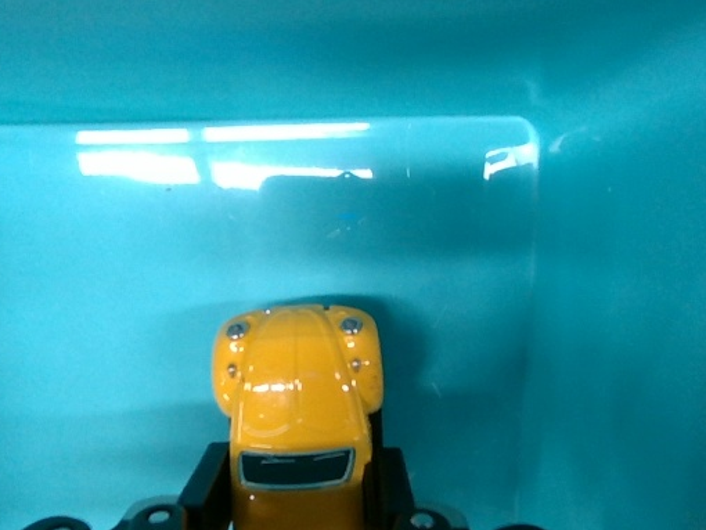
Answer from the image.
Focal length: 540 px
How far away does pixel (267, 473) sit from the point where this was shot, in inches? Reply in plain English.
From where the picture was taken, pixel (267, 473) is about 5.3 inches away.
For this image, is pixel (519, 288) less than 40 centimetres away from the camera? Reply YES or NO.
YES.
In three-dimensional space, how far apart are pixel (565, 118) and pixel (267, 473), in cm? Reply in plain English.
The direct distance between pixel (565, 118) and pixel (267, 473) works out to 12.9 centimetres.
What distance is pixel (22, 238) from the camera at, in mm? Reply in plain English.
The camera is separated from pixel (22, 238) by 184 millimetres.
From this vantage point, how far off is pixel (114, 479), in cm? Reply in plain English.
Relative to the camera, pixel (114, 479) sits at a depth of 19.6 centimetres.
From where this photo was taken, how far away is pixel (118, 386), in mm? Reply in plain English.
The depth of pixel (118, 386) is 191 millimetres.
